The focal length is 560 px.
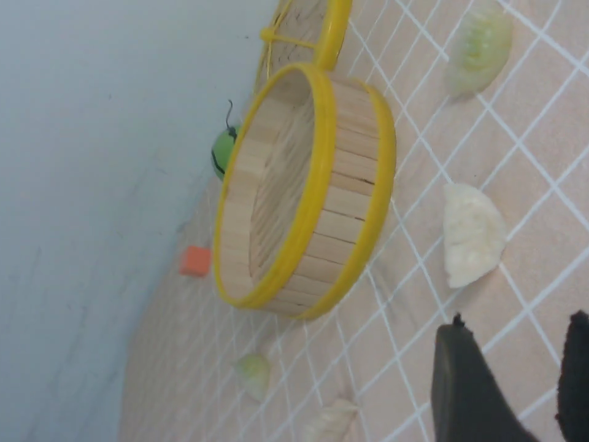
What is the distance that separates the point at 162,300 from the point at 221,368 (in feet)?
1.28

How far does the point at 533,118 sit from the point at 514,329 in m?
0.11

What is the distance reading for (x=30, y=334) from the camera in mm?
1123

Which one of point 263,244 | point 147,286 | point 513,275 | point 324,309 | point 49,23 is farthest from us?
point 147,286

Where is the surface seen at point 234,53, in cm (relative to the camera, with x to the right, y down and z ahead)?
(-8.5, -23.6, 79.1)

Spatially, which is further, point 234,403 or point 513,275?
point 234,403

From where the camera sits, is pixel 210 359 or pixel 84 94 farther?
pixel 84 94

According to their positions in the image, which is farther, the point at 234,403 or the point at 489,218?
the point at 234,403

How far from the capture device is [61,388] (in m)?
1.28

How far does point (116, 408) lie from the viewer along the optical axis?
114.5cm

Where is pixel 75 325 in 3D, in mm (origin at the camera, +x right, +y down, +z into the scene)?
(-447, 214, 1139)

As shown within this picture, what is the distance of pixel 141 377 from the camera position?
1005mm

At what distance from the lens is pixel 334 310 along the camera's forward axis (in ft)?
1.45

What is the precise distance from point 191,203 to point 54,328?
1.389 ft

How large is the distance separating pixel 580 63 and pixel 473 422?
0.26 metres

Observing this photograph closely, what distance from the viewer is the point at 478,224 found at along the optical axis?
30.1 cm

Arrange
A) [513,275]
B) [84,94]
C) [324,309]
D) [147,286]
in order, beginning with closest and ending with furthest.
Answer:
[513,275] → [324,309] → [84,94] → [147,286]

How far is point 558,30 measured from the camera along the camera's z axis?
0.983 ft

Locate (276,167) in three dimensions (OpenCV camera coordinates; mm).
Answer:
(-18, -54, 556)

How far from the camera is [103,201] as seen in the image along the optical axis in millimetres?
933

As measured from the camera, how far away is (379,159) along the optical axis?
40.7 cm

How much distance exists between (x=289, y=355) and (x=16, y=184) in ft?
1.99

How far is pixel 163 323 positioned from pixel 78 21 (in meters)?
0.49
